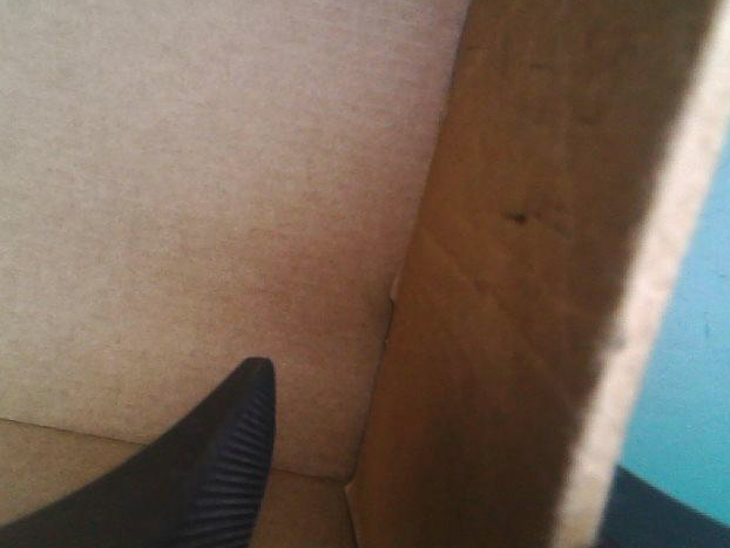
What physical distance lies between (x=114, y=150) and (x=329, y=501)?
100mm

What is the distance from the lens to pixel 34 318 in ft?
0.48

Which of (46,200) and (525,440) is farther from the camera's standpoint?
(46,200)

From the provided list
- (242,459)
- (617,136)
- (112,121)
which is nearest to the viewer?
(617,136)

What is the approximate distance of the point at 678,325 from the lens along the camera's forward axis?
160 millimetres

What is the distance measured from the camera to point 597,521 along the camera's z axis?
65 mm

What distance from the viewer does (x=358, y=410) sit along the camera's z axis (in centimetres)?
15.3

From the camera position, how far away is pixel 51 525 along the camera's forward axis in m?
0.07

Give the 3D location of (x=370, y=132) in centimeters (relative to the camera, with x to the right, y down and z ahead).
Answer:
(0.1, -3.4, 13.6)

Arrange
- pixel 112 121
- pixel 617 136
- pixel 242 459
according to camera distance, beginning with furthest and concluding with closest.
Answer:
1. pixel 112 121
2. pixel 242 459
3. pixel 617 136

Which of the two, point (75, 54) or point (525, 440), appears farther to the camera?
point (75, 54)

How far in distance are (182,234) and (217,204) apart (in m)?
0.01

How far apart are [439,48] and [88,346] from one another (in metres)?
0.11

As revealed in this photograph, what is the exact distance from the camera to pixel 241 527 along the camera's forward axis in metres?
0.10

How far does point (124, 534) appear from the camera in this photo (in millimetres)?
63

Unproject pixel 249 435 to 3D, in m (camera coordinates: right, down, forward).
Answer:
(-0.020, 0.028, 0.101)

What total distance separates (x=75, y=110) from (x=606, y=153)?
0.12 m

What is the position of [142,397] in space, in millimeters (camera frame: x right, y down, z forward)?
(-57, 32, 152)

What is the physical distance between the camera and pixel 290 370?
150 millimetres

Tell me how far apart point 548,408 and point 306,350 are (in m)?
0.09

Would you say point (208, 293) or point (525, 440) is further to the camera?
point (208, 293)

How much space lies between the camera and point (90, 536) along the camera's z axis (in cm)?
6.2
